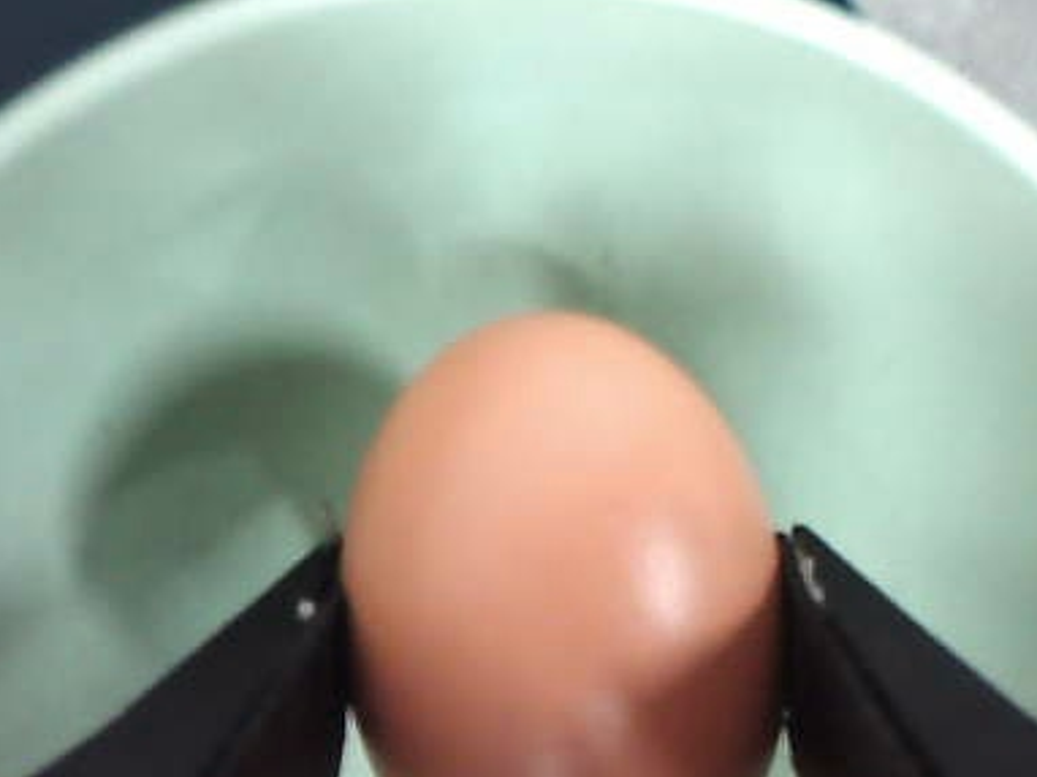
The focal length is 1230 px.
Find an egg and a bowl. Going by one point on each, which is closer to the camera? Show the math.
Egg: at (563, 550), depth ≈ 10.5 cm
Bowl: at (74, 400), depth ≈ 12.5 cm
Comparison: 10.5 < 12.5
Closer to the camera: egg
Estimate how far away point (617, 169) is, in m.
0.135
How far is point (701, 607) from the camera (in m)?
0.107
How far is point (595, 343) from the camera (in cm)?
11.7
